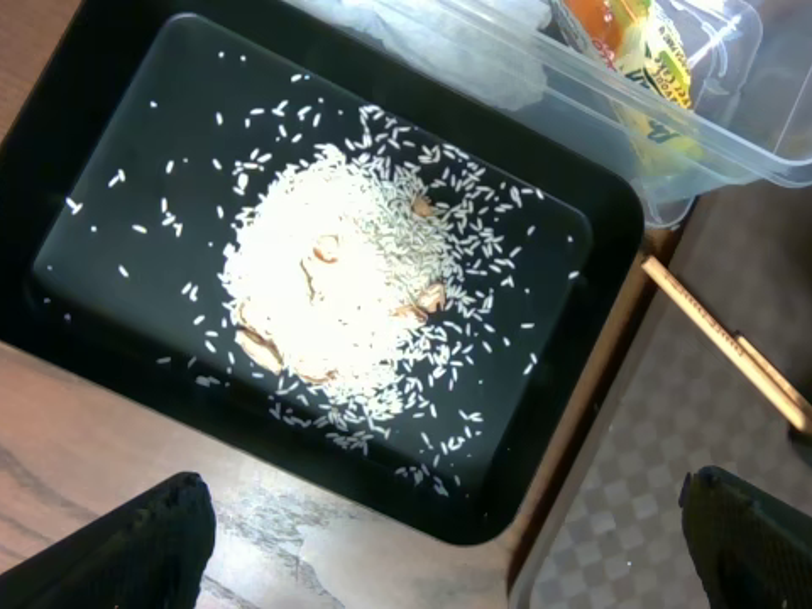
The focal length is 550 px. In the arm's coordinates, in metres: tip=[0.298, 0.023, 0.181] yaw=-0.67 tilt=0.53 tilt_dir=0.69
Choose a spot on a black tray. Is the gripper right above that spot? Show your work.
Black tray: at (104, 322)
Spot straight below the gripper: (394, 391)
Offset right in the picture ~ -0.144 m
Offset up in the picture ~ 0.033 m
Picture right, in the arm's axes = (cos(yaw), sin(yaw)) = (cos(-0.67), sin(-0.67)) = (0.784, -0.621)
Picture up, in the arm's axes = (-sin(yaw), cos(yaw)) = (0.621, 0.784)
Move = offset right * picture right + offset up * picture up = -0.144 * (0.784, -0.621) + 0.033 * (0.621, 0.784) = (-0.092, 0.115) m
Goal = tip + move = (0.298, 0.023) + (-0.092, 0.115) = (0.206, 0.138) m
Length of the move = sqrt((-0.092)**2 + 0.115**2) = 0.147 m
Lined up (within 0.02 m)? 0.147 >= 0.02, so no
